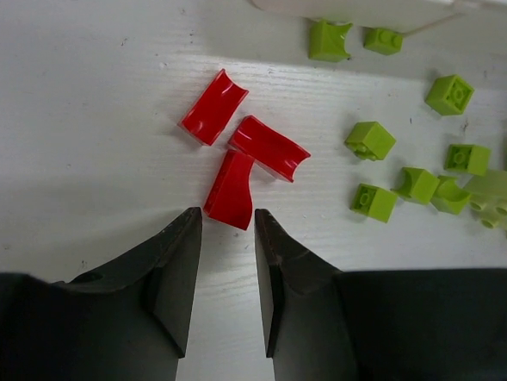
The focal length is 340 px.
How much does the wrist need to advance for the fingertips to be even with the green legos (cm)? Leave out the unit. -> 2.7
How far must I translate sideways so my jaws align with the green legos (cm)? -> 9.5 right
